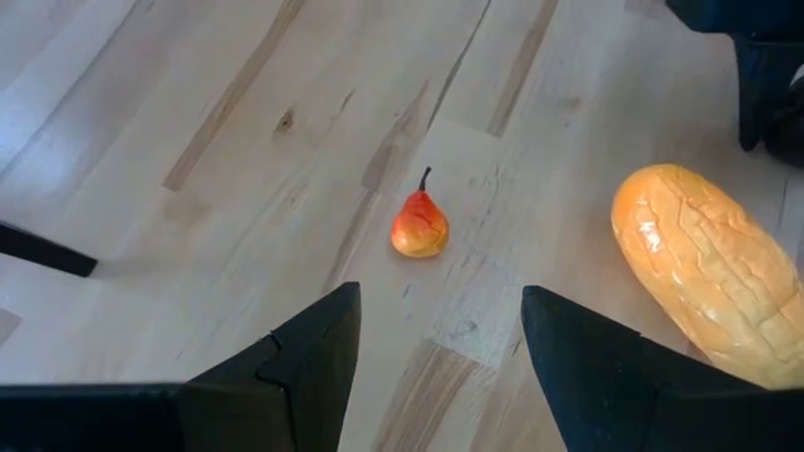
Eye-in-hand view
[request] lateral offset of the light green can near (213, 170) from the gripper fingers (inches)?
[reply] No light green can in view, so I can't say.
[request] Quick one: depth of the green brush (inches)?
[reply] The camera can't see the green brush from here.
[request] how much further forward from the fingertips to the tiny red fruit
I need it in inches.
[reply] 3.8 inches
